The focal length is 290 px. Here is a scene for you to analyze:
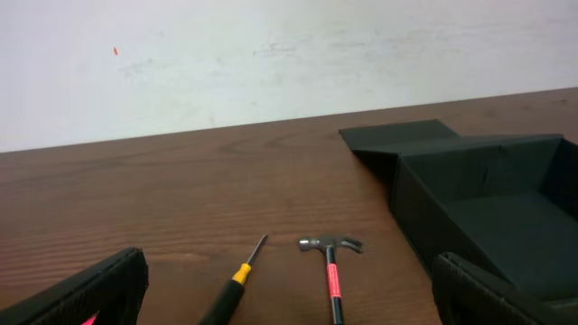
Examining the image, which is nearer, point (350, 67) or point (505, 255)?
point (505, 255)

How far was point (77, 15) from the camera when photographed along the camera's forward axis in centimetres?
47.2

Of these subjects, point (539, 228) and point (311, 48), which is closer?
point (539, 228)

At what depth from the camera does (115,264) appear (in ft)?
0.262

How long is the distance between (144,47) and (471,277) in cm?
57.9

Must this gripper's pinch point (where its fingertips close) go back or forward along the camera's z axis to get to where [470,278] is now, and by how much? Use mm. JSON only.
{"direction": "back", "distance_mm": 19}

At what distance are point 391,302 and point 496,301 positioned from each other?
0.218 m

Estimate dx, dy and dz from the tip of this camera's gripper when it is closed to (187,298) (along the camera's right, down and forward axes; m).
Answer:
(-0.097, 0.094, 0.179)

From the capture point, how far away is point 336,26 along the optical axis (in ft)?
1.763

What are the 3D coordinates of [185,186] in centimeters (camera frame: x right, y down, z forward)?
(-15.7, 3.5, 43.5)

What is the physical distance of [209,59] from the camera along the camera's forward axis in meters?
0.535

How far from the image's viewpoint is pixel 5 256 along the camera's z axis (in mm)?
331

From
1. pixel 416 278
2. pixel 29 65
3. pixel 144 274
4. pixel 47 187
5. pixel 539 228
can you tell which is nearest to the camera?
pixel 144 274

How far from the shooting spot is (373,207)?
0.371 meters

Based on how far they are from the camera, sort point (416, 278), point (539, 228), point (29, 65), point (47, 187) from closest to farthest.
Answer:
point (416, 278) < point (539, 228) < point (47, 187) < point (29, 65)

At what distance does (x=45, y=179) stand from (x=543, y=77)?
1014 mm

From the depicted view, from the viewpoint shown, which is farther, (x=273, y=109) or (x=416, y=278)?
(x=273, y=109)

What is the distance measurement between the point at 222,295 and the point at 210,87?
40.9 centimetres

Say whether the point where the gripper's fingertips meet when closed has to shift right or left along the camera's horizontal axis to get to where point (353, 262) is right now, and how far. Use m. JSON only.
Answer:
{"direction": "right", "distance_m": 0.065}

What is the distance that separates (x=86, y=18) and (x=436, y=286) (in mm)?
608

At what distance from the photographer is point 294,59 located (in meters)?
0.557

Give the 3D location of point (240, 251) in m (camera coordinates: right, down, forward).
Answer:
(-0.055, 0.097, 0.321)

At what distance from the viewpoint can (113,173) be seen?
477 mm

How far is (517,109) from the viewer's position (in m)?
0.603

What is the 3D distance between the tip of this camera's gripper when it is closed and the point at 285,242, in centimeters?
24.1

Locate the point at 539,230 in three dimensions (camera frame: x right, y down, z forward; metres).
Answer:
(0.273, 0.074, 0.319)

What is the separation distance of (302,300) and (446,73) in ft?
1.868
